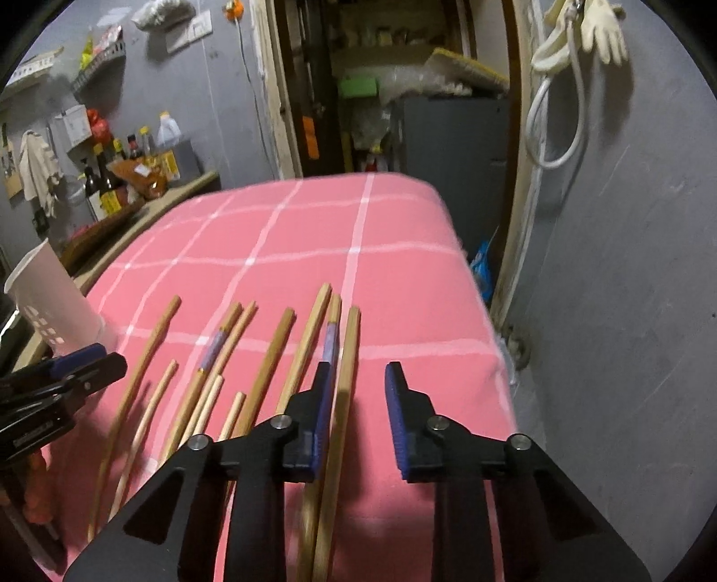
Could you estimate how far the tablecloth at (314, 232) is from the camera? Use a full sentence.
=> From the lens, the tablecloth at (314, 232) is about 0.280 meters away.
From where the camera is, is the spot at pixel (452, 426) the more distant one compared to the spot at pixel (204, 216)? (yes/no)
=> No
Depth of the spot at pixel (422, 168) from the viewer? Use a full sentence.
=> From the lens, the spot at pixel (422, 168) is about 1.008 meters away.
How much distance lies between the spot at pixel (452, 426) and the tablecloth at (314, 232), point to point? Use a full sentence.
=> distance from the spot at pixel (452, 426) to the tablecloth at (314, 232) is roughly 0.243 meters
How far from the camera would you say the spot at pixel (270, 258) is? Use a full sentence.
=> The range from the camera to the spot at pixel (270, 258) is 0.258 meters.
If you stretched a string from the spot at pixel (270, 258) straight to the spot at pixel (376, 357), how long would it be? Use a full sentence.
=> The straight-line distance between the spot at pixel (270, 258) and the spot at pixel (376, 357) is 0.152 meters.
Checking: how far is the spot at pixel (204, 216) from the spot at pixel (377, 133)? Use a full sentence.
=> The segment joining the spot at pixel (204, 216) and the spot at pixel (377, 133) has a length of 1.714 meters.
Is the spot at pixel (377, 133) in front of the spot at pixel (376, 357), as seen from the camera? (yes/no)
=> No
